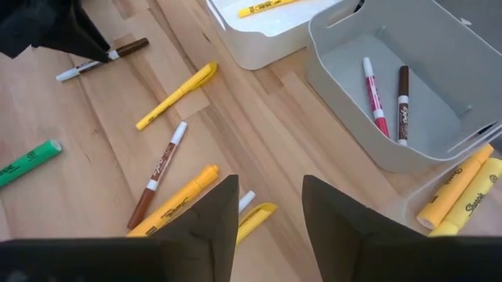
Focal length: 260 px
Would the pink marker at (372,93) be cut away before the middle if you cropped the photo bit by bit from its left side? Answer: No.
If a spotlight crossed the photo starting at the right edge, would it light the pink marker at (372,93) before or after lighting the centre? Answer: Before.
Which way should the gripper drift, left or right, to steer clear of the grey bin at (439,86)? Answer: Left.
